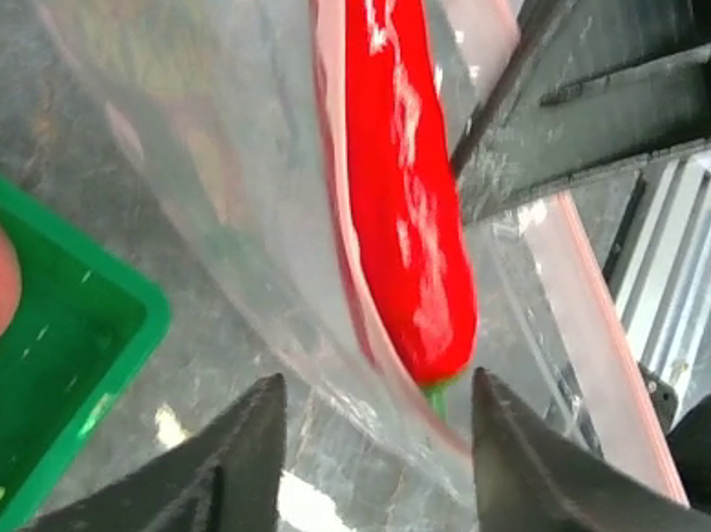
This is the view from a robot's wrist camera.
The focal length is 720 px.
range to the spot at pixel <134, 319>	360 mm
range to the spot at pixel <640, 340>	552 mm
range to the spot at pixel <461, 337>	166 mm
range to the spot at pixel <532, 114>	182 mm
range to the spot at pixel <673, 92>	185 mm
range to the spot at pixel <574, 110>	183 mm
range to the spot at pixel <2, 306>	327 mm
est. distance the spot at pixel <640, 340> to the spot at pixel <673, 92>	406 mm
